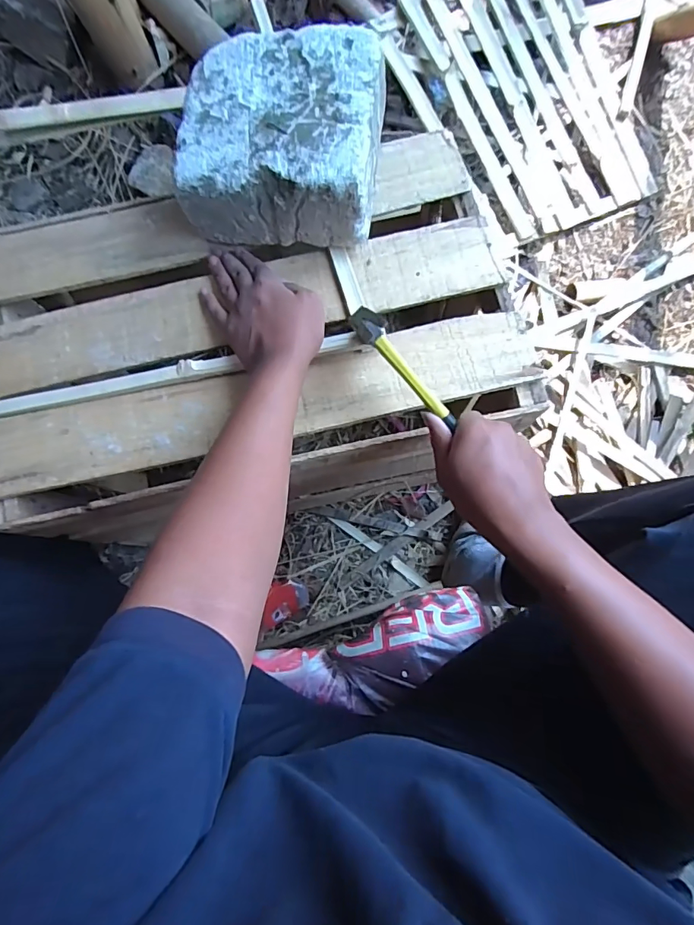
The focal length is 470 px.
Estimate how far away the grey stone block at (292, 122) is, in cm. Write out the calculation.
Endpoints: (280, 30), (280, 246)
Actual span ≈ 23.1 cm
Span in the image = 246 - 30 = 216 px
Distance from the camera = focal length × actual span / span in the image = 470 × 23.1 / 216 = 50.3 cm
